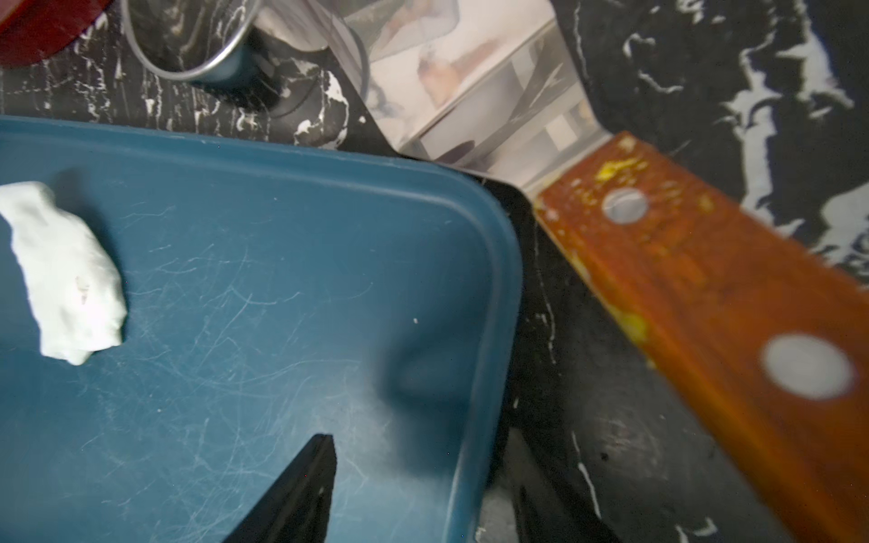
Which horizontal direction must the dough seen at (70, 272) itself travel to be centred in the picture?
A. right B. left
A.
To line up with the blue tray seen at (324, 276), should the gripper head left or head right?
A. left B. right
A.
